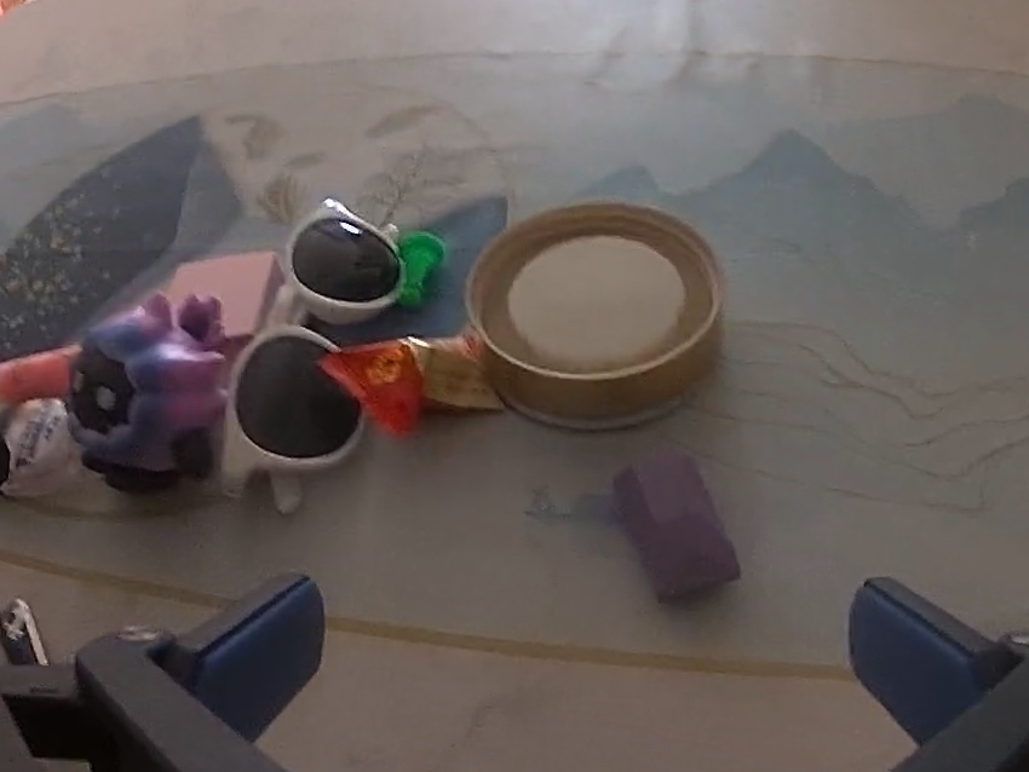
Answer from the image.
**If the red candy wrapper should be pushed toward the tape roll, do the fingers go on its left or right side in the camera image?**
left

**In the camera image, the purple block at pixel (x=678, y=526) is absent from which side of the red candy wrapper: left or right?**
left

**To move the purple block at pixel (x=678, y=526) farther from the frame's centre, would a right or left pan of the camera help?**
left

